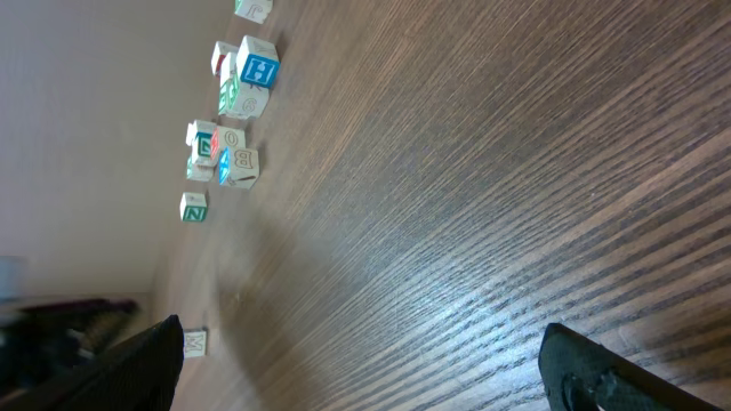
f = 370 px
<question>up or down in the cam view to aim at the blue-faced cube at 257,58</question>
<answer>up</answer>
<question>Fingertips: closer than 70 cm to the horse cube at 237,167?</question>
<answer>yes</answer>
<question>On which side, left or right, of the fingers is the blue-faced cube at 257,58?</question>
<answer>left</answer>
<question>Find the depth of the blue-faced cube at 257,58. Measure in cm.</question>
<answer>33</answer>
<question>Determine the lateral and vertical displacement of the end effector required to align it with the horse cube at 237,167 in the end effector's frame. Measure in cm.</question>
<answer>left by 12 and down by 4</answer>
